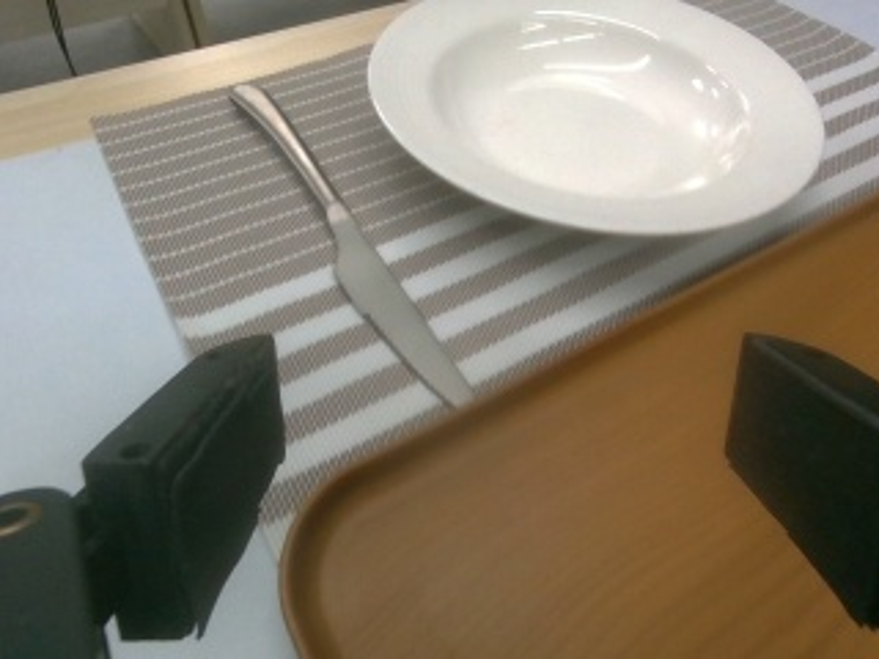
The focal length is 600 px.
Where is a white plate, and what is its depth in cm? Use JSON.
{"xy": [608, 113], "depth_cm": 31.3}
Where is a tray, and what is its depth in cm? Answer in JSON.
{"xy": [556, 531], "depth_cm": 18.3}
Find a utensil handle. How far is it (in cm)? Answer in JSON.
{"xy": [251, 100], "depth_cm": 30.0}
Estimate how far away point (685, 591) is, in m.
0.174
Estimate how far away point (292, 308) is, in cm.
23.3
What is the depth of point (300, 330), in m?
0.227
